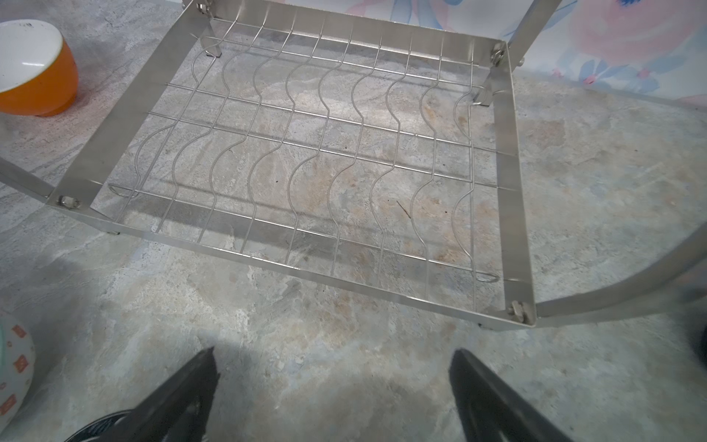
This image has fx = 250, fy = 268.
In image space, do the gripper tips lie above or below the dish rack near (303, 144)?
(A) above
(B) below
(B)
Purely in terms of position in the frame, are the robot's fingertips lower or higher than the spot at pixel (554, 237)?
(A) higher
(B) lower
(B)
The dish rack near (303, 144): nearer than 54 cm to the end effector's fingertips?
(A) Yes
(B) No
(A)
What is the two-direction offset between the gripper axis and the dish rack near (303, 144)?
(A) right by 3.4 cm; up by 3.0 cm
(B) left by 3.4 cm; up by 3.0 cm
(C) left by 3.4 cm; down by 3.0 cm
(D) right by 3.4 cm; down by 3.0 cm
(B)
